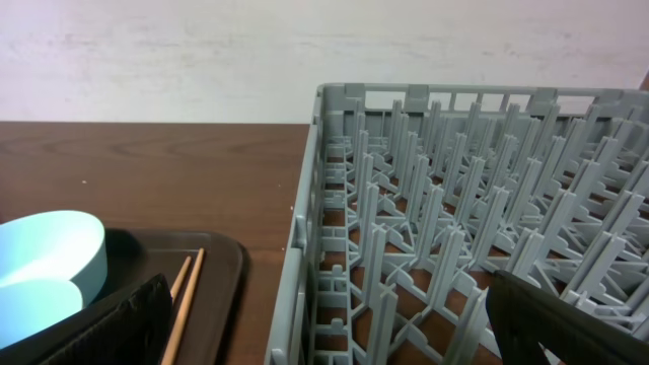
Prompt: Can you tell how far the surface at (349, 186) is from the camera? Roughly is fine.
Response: Roughly 40 cm.

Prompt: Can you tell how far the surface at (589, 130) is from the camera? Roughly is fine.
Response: Roughly 44 cm.

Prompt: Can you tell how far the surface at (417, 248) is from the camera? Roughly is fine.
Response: Roughly 30 cm.

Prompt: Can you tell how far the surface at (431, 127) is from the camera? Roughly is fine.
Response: Roughly 46 cm.

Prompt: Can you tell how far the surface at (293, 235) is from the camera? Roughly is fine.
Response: Roughly 21 cm.

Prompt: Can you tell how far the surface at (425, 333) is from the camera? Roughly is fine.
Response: Roughly 25 cm.

